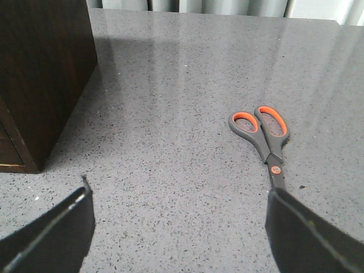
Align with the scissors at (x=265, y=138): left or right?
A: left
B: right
B

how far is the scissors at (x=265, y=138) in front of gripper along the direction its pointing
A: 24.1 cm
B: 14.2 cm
A

